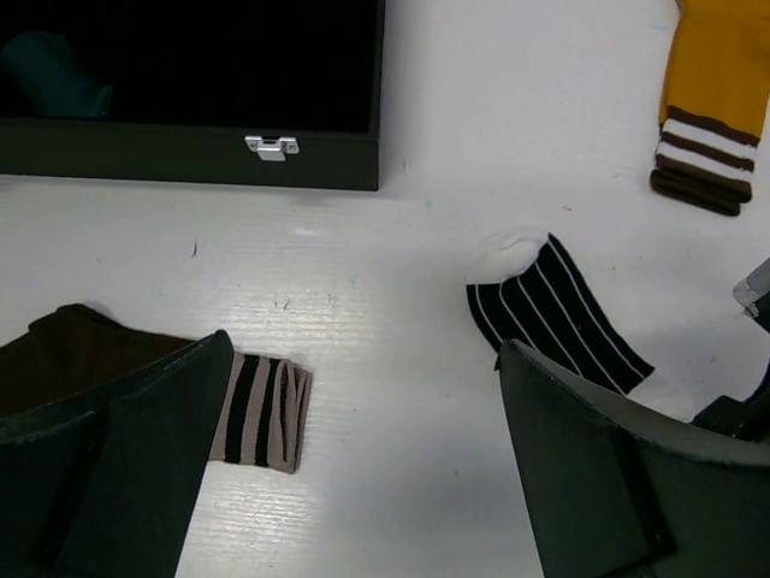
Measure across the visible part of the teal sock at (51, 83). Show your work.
Actual span ≈ 4.4 cm
Endpoints: (30, 104), (77, 59)
Span in the image = √((77 − 30)² + (104 − 59)²) = 65 px
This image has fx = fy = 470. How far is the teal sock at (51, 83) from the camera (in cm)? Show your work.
Distance from the camera = focal length × actual span ÷ span in the image = 470 × 4.4 ÷ 65 = 31.8 cm
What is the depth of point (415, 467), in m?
0.316
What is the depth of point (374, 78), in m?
0.287
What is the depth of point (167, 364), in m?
0.115
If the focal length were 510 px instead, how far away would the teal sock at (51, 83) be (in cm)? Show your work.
Distance from the camera = focal length × actual span ÷ span in the image = 510 × 4.4 ÷ 65 = 34.5 cm
